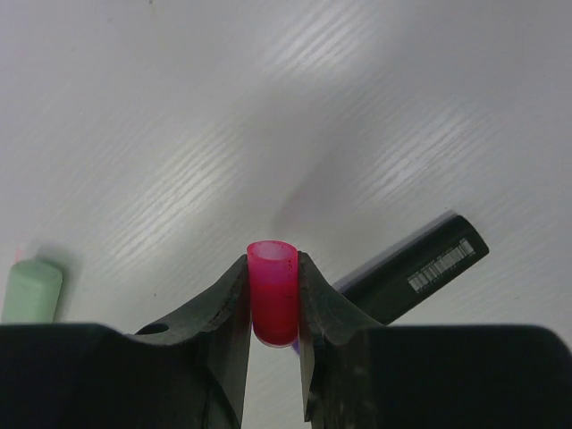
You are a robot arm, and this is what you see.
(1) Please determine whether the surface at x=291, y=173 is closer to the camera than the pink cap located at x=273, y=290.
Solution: No
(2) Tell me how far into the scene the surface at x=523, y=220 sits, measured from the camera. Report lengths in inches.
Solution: 6.6 in
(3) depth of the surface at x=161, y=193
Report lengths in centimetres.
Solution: 17.1 cm
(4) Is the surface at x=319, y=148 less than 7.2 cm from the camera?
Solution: No
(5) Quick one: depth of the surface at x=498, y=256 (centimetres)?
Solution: 17.5 cm
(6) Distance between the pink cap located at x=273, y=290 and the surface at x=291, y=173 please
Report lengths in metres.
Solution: 0.063 m
